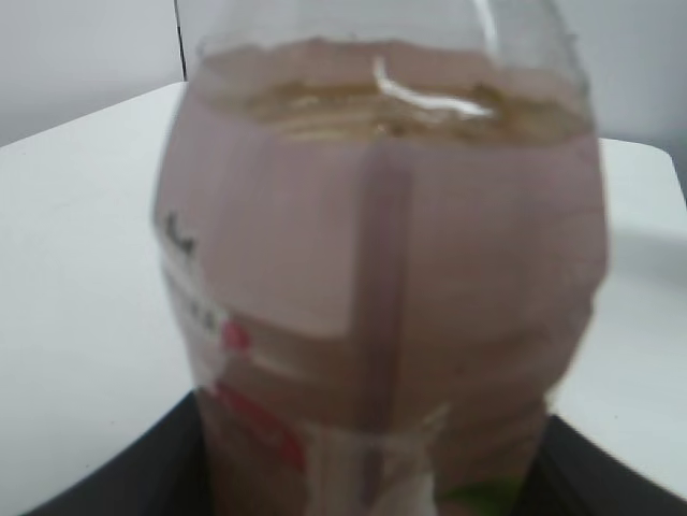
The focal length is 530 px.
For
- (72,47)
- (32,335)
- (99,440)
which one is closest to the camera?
(99,440)

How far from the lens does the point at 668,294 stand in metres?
0.288

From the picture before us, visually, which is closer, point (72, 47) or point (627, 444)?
point (627, 444)

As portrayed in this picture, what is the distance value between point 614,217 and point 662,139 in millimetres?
159

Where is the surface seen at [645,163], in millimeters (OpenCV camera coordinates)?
(245, -62, 433)

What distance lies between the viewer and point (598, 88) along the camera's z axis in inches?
18.27

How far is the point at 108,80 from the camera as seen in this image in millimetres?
546

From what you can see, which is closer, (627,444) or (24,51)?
(627,444)

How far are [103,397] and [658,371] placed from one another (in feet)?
0.794

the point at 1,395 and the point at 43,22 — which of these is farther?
the point at 43,22

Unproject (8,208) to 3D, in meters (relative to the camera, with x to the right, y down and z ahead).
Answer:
(-0.221, -0.021, 0.352)

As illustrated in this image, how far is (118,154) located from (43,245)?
13.6cm

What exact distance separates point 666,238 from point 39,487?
1.164 ft

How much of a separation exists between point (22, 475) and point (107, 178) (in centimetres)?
24.8

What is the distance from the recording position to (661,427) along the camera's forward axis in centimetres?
21.3

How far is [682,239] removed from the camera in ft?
1.102

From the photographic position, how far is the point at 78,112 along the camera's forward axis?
53.7 centimetres

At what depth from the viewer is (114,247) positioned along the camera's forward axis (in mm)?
315

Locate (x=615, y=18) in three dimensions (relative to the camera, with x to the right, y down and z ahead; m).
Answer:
(0.220, -0.179, 0.431)

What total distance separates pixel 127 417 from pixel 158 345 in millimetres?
41

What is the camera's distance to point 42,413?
213mm

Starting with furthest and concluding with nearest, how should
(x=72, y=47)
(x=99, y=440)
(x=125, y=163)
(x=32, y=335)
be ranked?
(x=72, y=47) → (x=125, y=163) → (x=32, y=335) → (x=99, y=440)

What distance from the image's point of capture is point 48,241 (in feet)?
1.049
